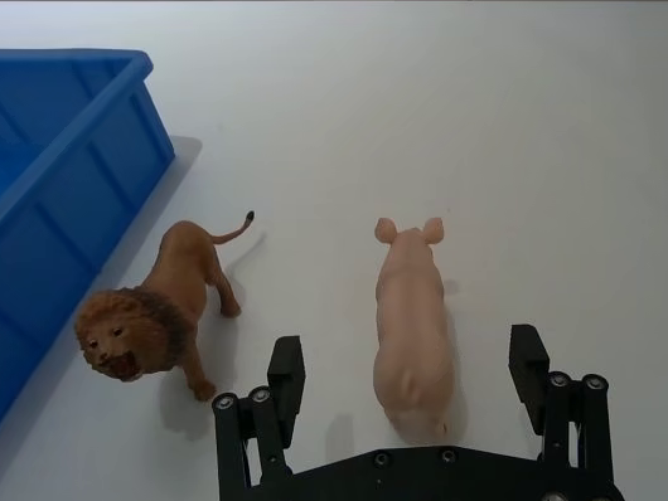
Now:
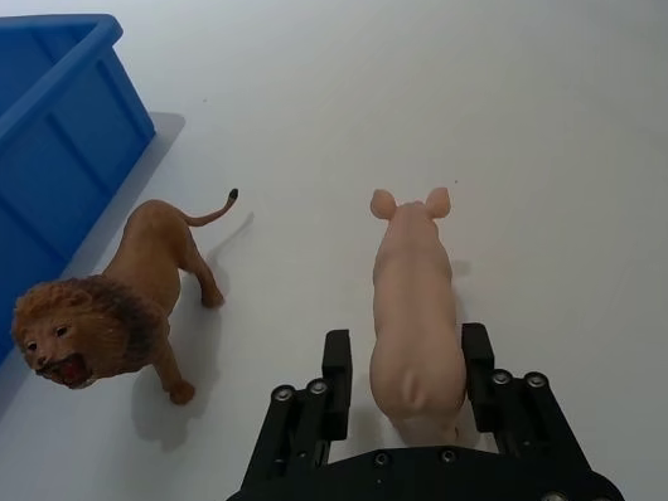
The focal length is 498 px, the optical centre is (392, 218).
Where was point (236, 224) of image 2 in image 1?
[251, 242]
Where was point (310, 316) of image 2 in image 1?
[318, 326]
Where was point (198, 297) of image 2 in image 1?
[218, 307]
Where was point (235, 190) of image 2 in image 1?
[251, 212]
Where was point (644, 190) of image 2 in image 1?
[614, 220]
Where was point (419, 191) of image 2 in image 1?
[416, 220]
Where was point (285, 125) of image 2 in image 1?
[295, 152]
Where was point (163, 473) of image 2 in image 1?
[189, 460]
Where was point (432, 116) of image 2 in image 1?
[429, 147]
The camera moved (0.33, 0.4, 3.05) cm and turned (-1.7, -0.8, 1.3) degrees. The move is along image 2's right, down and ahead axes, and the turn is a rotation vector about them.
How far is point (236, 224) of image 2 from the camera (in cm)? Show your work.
In image 1: (251, 242)
Lens distortion: small
Corrected for the turn = (251, 242) rotated by (1.7, 0.8, -1.3) degrees = (259, 230)
Parallax in x = 259 − 236 = 23 px
Pixels from centre = 259 − 392 = -133 px
Depth = (focal length × move right − pixels from centre × move ahead) ÷ parallax = (498 × 0.33 − (-133) × 3.05) ÷ 23 = (164.34 − (-405.65)) ÷ 23 = 569.99 ÷ 23 = 24.8 cm
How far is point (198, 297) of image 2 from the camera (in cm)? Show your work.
In image 1: (218, 307)
Lens distortion: small
Corrected for the turn = (218, 307) rotated by (1.7, 0.8, -1.3) degrees = (228, 295)
Parallax in x = 228 − 198 = 30 px
Pixels from centre = 228 − 392 = -164 px
Depth = (focal length × move right − pixels from centre × move ahead) ÷ parallax = (498 × 0.33 − (-164) × 3.05) ÷ 30 = (164.34 − (-500.2)) ÷ 30 = 664.54 ÷ 30 = 22.2 cm
